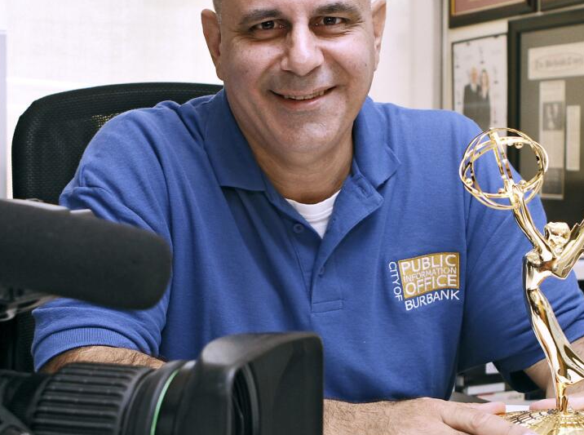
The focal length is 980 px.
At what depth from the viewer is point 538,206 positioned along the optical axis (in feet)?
4.03

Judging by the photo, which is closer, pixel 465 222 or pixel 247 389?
pixel 247 389

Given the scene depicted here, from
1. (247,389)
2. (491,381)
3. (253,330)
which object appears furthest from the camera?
(491,381)

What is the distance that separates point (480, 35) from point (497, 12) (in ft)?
0.33

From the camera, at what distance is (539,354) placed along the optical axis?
3.99 ft

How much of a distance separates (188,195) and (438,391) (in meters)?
0.40

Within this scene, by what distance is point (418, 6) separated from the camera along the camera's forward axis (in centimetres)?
308

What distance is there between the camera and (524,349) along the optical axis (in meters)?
1.22

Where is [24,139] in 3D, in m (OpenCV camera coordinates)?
(-0.38, -0.11, 1.37)

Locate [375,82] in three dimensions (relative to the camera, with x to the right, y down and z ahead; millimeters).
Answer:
(258, -419, 3037)

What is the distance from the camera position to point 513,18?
272 centimetres

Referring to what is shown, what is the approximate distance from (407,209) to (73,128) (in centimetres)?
50

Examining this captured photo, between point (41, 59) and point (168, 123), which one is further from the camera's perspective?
point (41, 59)

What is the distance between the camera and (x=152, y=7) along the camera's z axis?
2797mm

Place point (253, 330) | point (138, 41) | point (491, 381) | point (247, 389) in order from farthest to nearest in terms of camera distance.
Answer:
point (138, 41), point (491, 381), point (253, 330), point (247, 389)

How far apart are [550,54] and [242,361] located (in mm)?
2237

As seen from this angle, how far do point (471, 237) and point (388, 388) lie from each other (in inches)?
8.9

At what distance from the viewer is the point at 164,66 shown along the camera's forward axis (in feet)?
9.23

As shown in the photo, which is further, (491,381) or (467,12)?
(467,12)

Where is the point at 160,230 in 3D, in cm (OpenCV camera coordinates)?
(-15, 2, 113)

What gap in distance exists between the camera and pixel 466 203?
125 centimetres

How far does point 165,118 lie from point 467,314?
0.46 meters

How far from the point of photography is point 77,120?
141cm
